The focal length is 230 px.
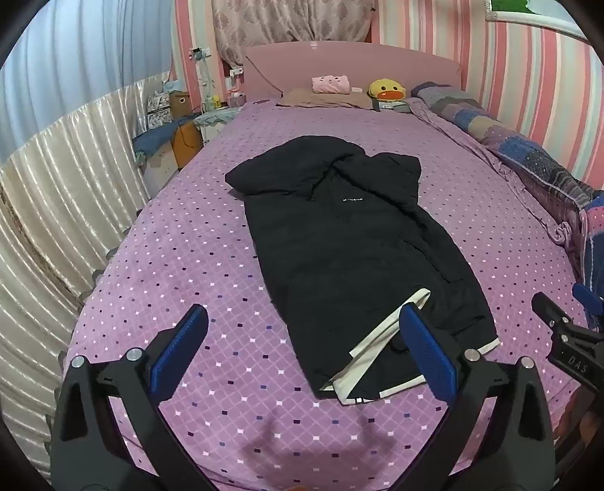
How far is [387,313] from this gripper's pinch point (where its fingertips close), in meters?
0.183

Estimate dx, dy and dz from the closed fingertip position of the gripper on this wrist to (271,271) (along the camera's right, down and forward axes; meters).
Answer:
(-0.044, 0.007, 0.205)

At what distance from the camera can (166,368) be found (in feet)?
0.230

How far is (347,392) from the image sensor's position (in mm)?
239

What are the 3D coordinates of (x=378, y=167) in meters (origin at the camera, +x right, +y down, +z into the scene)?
(0.175, -0.170, 0.492)

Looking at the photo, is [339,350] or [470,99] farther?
[470,99]

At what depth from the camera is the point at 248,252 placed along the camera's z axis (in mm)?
430

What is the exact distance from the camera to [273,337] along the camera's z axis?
1.024ft

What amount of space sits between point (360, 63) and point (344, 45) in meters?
0.192

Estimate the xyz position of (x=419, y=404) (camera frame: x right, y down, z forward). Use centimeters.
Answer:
(15.6, 21.4, 22.1)

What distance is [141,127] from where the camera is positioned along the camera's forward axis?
1507 millimetres

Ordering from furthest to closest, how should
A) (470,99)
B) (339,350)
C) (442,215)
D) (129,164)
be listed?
(129,164) → (470,99) → (442,215) → (339,350)

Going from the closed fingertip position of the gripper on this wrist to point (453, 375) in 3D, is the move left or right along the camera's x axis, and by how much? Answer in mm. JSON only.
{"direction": "right", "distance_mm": 55}

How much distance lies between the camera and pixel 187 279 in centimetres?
38.7

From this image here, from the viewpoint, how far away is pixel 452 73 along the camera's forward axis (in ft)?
4.111

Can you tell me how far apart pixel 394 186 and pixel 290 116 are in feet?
2.760

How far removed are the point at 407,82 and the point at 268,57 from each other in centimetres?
112.2

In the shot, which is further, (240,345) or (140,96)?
(140,96)

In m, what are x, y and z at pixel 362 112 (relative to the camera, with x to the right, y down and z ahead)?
(0.333, -0.712, 1.099)

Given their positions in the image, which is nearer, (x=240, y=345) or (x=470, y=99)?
(x=240, y=345)

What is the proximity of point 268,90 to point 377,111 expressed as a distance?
3.168 feet

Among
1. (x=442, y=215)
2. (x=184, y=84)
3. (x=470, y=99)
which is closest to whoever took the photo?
(x=442, y=215)

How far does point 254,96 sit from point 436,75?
1.529 m

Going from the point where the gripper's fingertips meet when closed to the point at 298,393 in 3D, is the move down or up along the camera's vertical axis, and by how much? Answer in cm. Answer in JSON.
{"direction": "down", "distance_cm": 15.9}

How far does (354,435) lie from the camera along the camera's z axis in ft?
0.672

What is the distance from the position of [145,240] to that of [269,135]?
636 millimetres

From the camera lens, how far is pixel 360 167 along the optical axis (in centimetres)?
50.2
